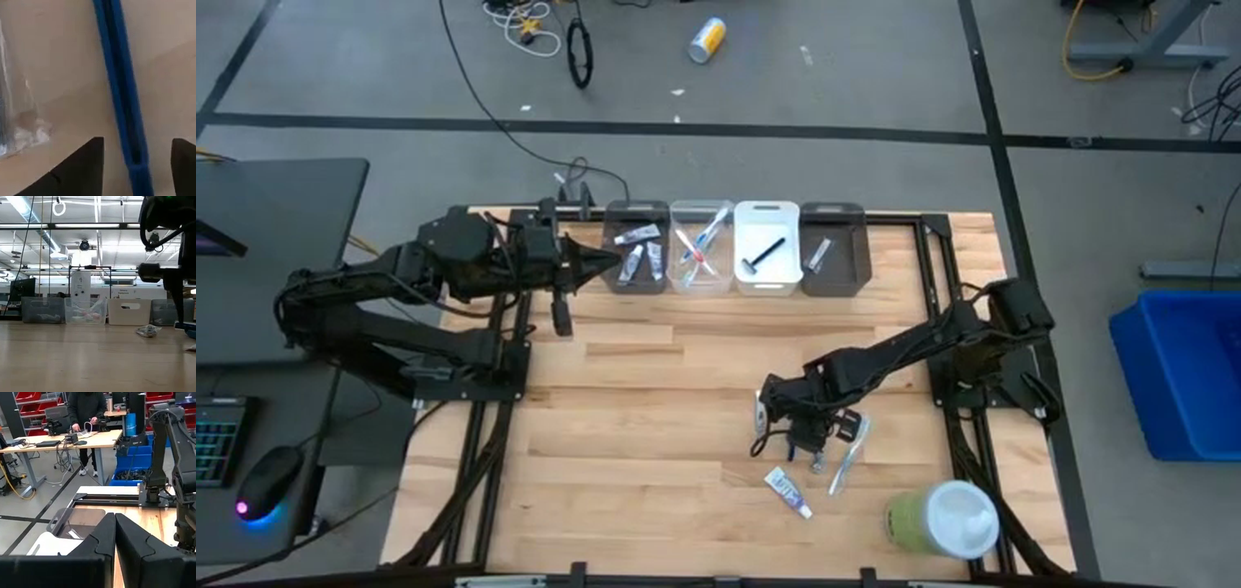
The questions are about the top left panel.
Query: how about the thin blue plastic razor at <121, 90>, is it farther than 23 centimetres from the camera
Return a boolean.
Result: False
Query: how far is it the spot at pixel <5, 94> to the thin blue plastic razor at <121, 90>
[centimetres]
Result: 4.5 centimetres.
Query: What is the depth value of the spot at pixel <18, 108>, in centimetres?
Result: 11.5 centimetres.
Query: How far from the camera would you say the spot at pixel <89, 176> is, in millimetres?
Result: 76 millimetres.
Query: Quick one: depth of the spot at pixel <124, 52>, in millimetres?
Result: 107 millimetres.
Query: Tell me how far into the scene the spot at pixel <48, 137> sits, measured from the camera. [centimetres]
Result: 11.8 centimetres.
